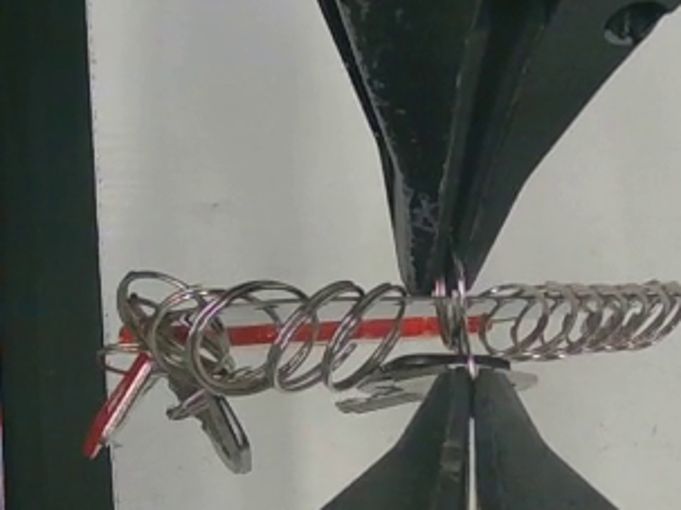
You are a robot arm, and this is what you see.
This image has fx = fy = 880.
**For this photo, is the spot at pixel (x=100, y=369) or the spot at pixel (x=518, y=120) closer to the camera?**
the spot at pixel (x=518, y=120)

**how far apart the spot at pixel (x=210, y=454) and the spot at pixel (x=637, y=237)
Report lengths in centimetres. Roughly is fine. Spell it out.**
twenty-one centimetres

**Need the farther of the spot at pixel (x=637, y=237) and the spot at pixel (x=340, y=302) from the camera.**
the spot at pixel (x=637, y=237)

**I want to know how far the spot at pixel (x=210, y=454) is from the camera. Report lengths in centimetres. Roughly is fine. Spell it out.**
thirty-four centimetres

**what's the gap in depth from the spot at pixel (x=129, y=490) to the spot at pixel (x=183, y=16)
Report lengths in centimetres. Roughly is fine. Spell it out.**
five centimetres

